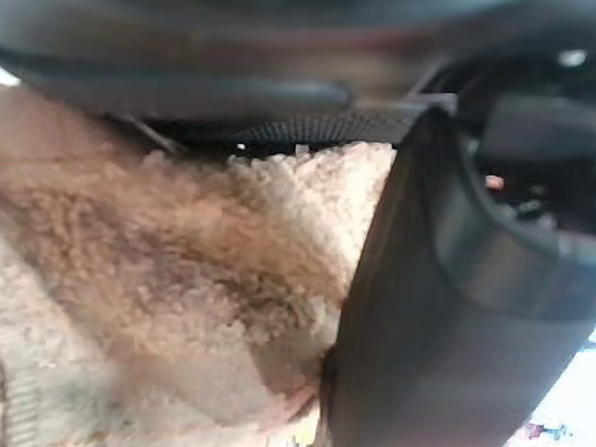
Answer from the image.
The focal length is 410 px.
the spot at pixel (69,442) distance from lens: 3.3 inches
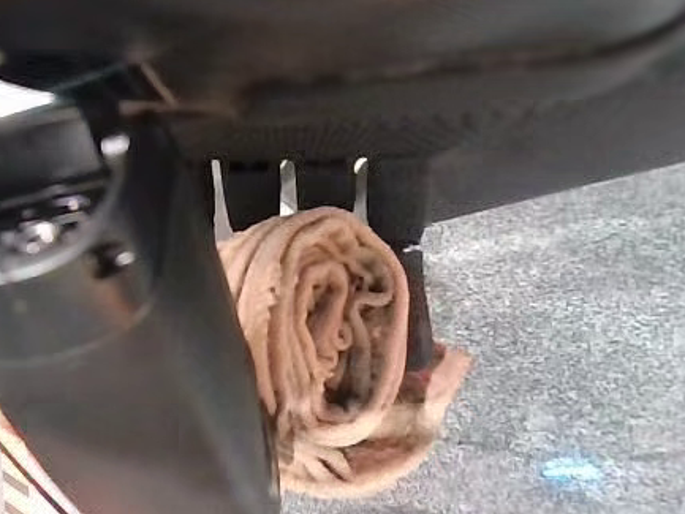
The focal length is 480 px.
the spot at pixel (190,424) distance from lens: 2.7 inches
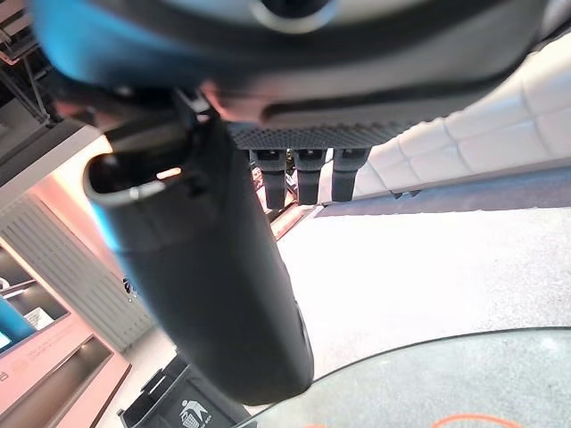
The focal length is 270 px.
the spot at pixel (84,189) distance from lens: 2.2 inches
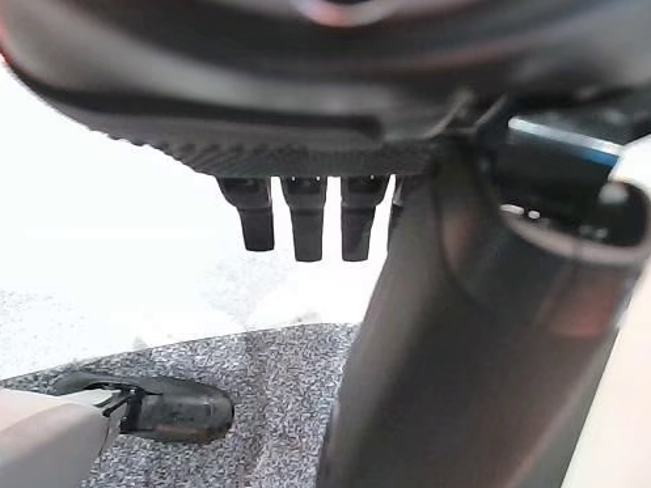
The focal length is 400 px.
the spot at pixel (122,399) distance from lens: 16.1 inches
